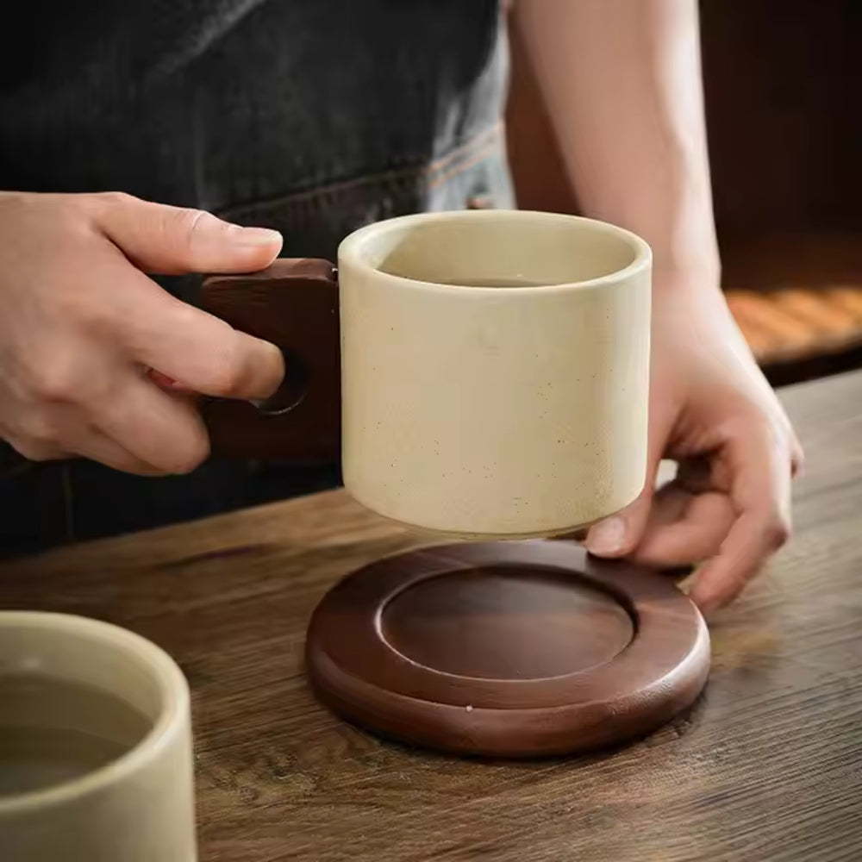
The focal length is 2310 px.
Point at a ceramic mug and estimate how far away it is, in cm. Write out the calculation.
Pixel: (463, 369)
Edges: (204, 303), (646, 390)
Apparent size = √((646 − 204)² + (390 − 303)²) = 450 px
Physical size ≈ 12.2 cm
Depth = focal length × physical size / apparent size = 2310 × 12.2 / 450 = 62.6 cm
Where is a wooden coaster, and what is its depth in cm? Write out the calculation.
Pixel: (506, 650)
Edges: (306, 646), (706, 653)
Apparent size = √((706 − 306)² + (653 − 646)²) = 400 px
Physical size ≈ 11.5 cm
Depth = focal length × physical size / apparent size = 2310 × 11.5 / 400 = 66.4 cm
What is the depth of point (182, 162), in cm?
83.3
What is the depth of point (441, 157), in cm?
90.6
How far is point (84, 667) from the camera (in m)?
0.527
